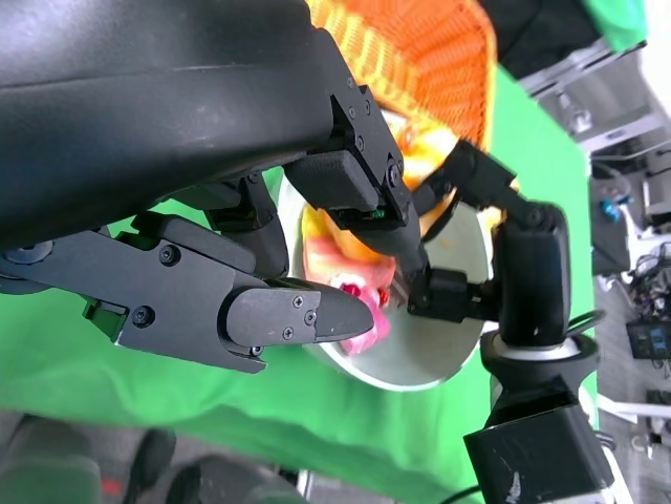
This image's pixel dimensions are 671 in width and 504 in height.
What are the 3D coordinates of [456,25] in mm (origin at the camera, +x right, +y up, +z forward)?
(127, 254, 456)

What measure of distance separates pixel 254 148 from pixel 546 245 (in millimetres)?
211

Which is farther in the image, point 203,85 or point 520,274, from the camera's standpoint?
point 520,274

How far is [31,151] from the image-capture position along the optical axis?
48 mm

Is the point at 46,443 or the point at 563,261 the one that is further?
the point at 46,443

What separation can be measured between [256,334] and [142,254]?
33 mm

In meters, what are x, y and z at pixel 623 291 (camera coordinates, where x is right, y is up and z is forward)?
(1.608, -0.219, 2.331)

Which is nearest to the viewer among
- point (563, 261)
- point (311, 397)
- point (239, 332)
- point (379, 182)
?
point (239, 332)

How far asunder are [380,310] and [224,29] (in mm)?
284

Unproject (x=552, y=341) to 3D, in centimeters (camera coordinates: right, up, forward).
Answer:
(12.7, -5.4, 24.8)

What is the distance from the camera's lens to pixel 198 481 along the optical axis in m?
0.559

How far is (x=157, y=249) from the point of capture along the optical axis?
0.082 m

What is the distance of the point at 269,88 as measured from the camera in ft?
0.241

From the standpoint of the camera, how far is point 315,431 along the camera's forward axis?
332mm

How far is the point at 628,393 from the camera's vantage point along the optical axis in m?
2.111

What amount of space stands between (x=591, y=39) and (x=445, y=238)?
88.0 centimetres

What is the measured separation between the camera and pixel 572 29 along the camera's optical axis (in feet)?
3.023

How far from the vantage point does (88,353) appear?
25.3cm

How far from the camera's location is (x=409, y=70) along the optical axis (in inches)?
18.92

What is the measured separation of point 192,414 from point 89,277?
24.2 centimetres

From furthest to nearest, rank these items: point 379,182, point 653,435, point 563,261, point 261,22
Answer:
1. point 653,435
2. point 563,261
3. point 379,182
4. point 261,22

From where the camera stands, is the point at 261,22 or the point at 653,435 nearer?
the point at 261,22

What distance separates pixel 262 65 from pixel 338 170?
0.043m
